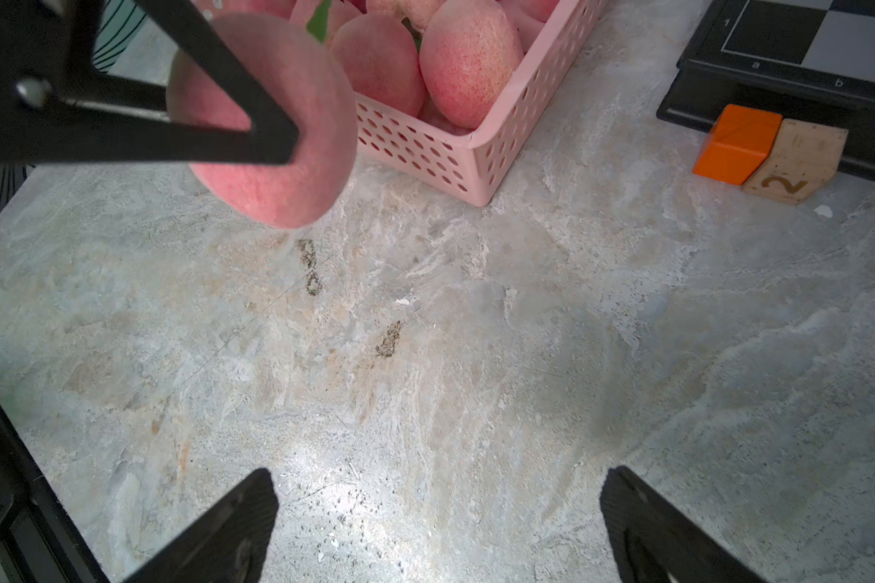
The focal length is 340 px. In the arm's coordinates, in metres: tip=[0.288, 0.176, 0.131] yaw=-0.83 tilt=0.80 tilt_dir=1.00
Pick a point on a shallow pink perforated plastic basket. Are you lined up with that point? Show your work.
Shallow pink perforated plastic basket: pixel (462, 164)
Spot straight below the gripper: (482, 442)
Offset right in the picture ≈ -0.001 m
Offset up in the picture ≈ 0.157 m
Picture right, in the arm's axes = (cos(yaw), sin(yaw)) = (cos(-0.83), sin(-0.83)) = (0.675, -0.738)
Picture up, in the arm's axes = (-sin(yaw), cos(yaw)) = (0.738, 0.675)
Move = offset right · picture right + offset up · picture up = -0.001 · (0.675, -0.738) + 0.157 · (0.738, 0.675) = (0.115, 0.107) m
Target = tip + move = (0.288, 0.176) + (0.115, 0.107) = (0.403, 0.283) m
Length of the move = √(0.115² + 0.107²) = 0.157 m
Lined up (within 0.02 m)? 0.157 ≥ 0.02, so no
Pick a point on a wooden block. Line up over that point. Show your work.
Wooden block: pixel (800, 164)
Spot straight below the gripper: (482, 442)
Offset right in the picture ≈ 0.185 m
Offset up in the picture ≈ 0.143 m
Picture right, in the arm's axes = (cos(yaw), sin(yaw)) = (cos(-0.83), sin(-0.83)) = (0.675, -0.738)
Picture up, in the arm's axes = (-sin(yaw), cos(yaw)) = (0.738, 0.675)
Move = offset right · picture right + offset up · picture up = 0.185 · (0.675, -0.738) + 0.143 · (0.738, 0.675) = (0.230, -0.040) m
Target = tip + move = (0.288, 0.176) + (0.230, -0.040) = (0.518, 0.136) m
Length of the move = √(0.230² + (-0.040)²) = 0.233 m
Lined up to begin with (within 0.02 m)? 0.233 ≥ 0.02, so no
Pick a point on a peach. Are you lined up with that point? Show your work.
Peach: pixel (372, 46)
Spot straight below the gripper: (482, 442)
Offset right in the picture ≈ -0.060 m
Offset up in the picture ≈ 0.244 m
Picture right, in the arm's axes = (cos(yaw), sin(yaw)) = (cos(-0.83), sin(-0.83)) = (0.675, -0.738)
Picture up, in the arm's axes = (-sin(yaw), cos(yaw)) = (0.738, 0.675)
Move = offset right · picture right + offset up · picture up = -0.060 · (0.675, -0.738) + 0.244 · (0.738, 0.675) = (0.140, 0.209) m
Target = tip + move = (0.288, 0.176) + (0.140, 0.209) = (0.428, 0.385) m
Length of the move = √(0.140² + 0.209²) = 0.252 m
Lined up (within 0.02 m)? 0.252 ≥ 0.02, so no
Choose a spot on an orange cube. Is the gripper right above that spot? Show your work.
Orange cube: pixel (737, 145)
Spot straight below the gripper: (482, 442)
Offset right in the picture ≈ 0.158 m
Offset up in the picture ≈ 0.160 m
Picture right, in the arm's axes = (cos(yaw), sin(yaw)) = (cos(-0.83), sin(-0.83)) = (0.675, -0.738)
Picture up, in the arm's axes = (-sin(yaw), cos(yaw)) = (0.738, 0.675)
Move = offset right · picture right + offset up · picture up = 0.158 · (0.675, -0.738) + 0.160 · (0.738, 0.675) = (0.225, -0.009) m
Target = tip + move = (0.288, 0.176) + (0.225, -0.009) = (0.513, 0.167) m
Length of the move = √(0.225² + (-0.009)²) = 0.225 m
Lined up (within 0.02 m)? 0.225 ≥ 0.02, so no
